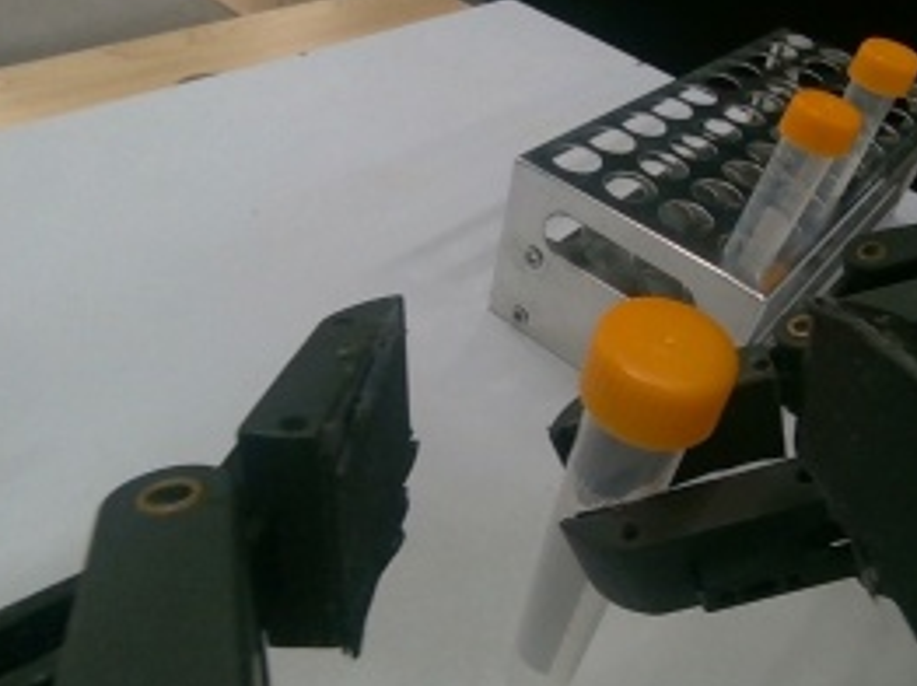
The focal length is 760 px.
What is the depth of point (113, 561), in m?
0.06
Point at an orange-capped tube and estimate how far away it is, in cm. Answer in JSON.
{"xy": [659, 369], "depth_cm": 10.3}
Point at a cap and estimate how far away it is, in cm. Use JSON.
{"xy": [820, 120], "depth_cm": 21.3}
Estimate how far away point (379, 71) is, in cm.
46.3
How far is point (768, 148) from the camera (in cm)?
31.0
